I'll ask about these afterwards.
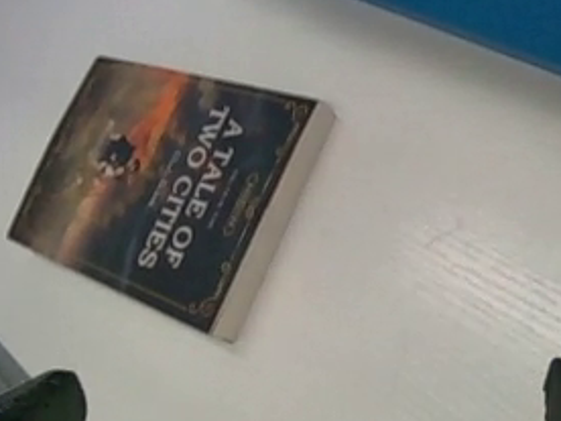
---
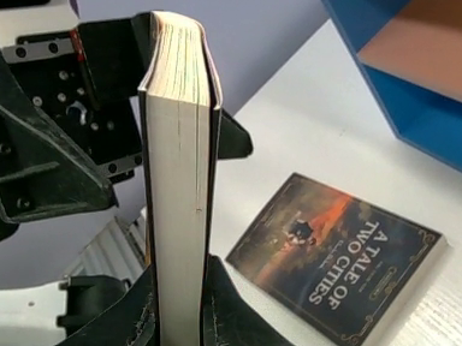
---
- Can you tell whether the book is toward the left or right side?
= right
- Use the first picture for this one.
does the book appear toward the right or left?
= left
